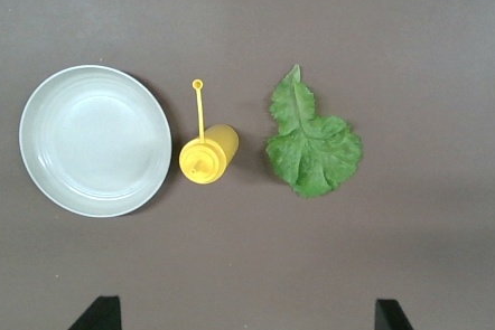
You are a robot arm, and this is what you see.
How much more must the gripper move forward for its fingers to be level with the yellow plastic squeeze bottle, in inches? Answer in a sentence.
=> The forward offset of the yellow plastic squeeze bottle from the gripper's fingertips along the gripper's pointing direction is 10.5 inches.
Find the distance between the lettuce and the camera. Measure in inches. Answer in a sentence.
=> The depth of the lettuce is 22.2 inches.
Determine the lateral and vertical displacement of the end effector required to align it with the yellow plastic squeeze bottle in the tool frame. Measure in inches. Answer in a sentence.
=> You point straight at the yellow plastic squeeze bottle after moving 2.4 inches left and 0.8 inches up.
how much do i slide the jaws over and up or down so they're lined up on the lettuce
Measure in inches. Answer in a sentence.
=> For a straight-on approach to the lettuce, shift the end effector 2.4 inches right and 0.6 inches up.
